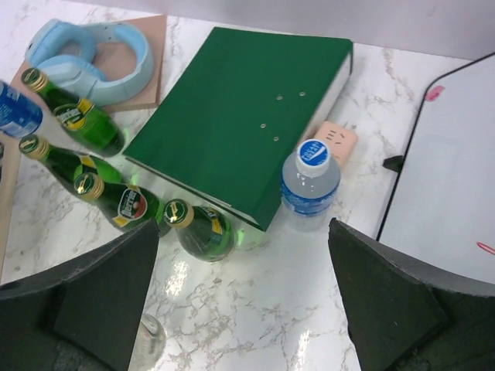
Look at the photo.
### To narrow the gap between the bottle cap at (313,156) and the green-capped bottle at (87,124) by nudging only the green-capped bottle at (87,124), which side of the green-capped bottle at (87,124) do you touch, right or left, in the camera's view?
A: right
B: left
B

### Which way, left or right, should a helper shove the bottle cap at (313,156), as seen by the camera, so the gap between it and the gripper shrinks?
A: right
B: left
B

